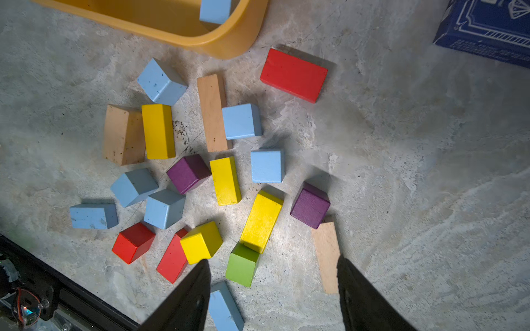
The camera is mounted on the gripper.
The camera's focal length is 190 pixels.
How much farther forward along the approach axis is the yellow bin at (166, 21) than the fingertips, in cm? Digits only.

18.7

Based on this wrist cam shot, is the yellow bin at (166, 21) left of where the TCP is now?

yes

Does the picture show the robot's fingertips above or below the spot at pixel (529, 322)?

above

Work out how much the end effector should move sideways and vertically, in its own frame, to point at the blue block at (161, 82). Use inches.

left: 4.4 and up: 2.9

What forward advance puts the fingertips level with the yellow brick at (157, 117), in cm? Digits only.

14.8

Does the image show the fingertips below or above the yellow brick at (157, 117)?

below

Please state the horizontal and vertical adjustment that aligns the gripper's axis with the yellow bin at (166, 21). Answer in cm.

left: 11.7 and up: 12.8

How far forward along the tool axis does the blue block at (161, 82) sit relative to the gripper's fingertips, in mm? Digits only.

140

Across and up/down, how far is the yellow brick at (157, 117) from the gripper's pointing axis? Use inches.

left: 5.1 and up: 1.4

